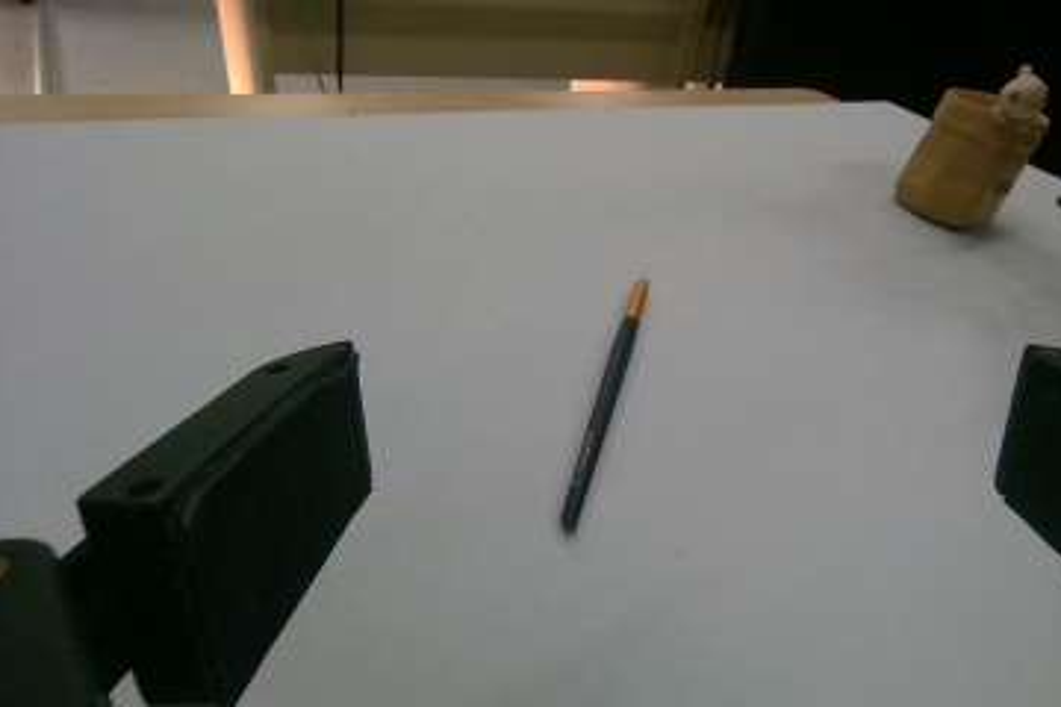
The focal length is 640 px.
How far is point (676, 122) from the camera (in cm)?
51.4
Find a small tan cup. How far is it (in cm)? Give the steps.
Location: (968, 157)
Endpoints: (925, 134), (1013, 182)
Span in pixels = sqrt((1013 - 925)**2 + (182 - 134)**2) = 100 px
True span ~ 6.6 cm
Depth = focal length * true span / span in pixels = 640 * 6.6 / 100 = 42.2 cm
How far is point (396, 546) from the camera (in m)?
0.17
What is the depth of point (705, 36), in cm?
188.4
